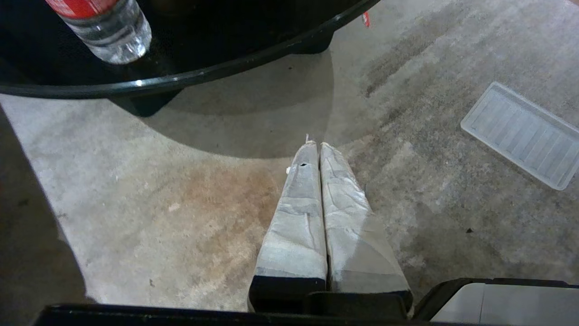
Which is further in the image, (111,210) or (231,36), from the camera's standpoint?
(111,210)

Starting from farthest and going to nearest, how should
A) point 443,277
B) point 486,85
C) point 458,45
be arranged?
1. point 458,45
2. point 486,85
3. point 443,277

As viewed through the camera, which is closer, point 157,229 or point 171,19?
point 171,19

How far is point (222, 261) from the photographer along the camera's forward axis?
638 mm

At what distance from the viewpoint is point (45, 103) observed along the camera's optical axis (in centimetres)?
80.1

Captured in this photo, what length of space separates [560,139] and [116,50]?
94.2 centimetres

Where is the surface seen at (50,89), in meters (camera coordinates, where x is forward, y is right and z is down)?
(0.293, -0.240, -0.080)

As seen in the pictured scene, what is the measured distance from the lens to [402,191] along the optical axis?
0.680 m

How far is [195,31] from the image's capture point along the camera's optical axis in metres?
0.314

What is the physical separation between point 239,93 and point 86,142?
41.6cm

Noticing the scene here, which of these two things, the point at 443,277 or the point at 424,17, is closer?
the point at 443,277

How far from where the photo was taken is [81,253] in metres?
0.657

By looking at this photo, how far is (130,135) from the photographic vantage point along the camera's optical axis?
2.483ft

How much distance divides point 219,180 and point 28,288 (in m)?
0.468

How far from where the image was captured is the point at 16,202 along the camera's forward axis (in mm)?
707

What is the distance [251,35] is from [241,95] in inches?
19.29

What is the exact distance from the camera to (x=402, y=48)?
2.715ft

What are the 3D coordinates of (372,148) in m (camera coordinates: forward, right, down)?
(0.721, 0.204, -0.049)

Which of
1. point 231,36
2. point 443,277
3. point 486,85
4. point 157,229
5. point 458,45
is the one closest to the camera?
point 231,36

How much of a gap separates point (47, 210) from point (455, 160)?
0.988 metres

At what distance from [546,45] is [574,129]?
270mm

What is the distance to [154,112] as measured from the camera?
0.771 meters

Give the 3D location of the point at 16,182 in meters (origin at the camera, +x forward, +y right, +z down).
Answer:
(0.724, -0.679, 0.035)
